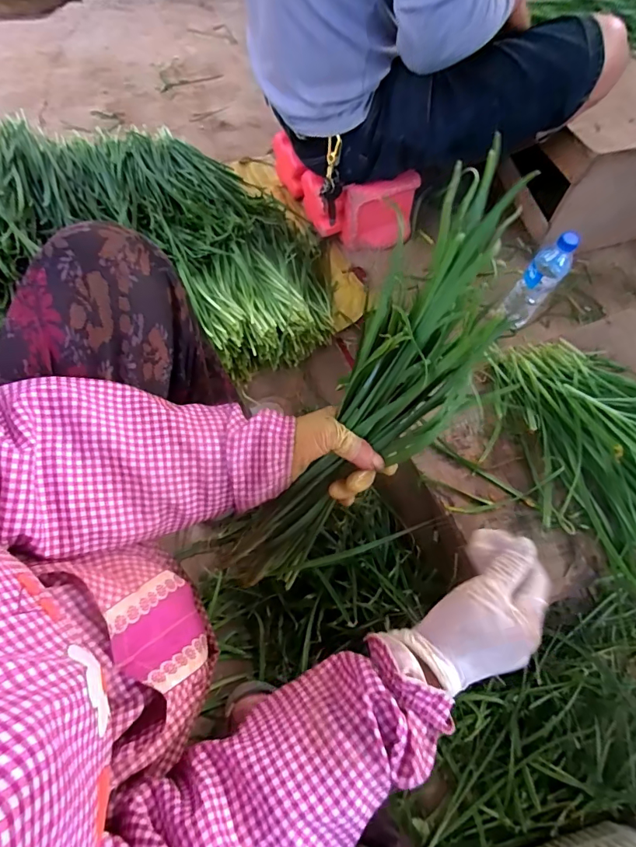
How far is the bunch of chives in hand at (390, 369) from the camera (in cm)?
37.8
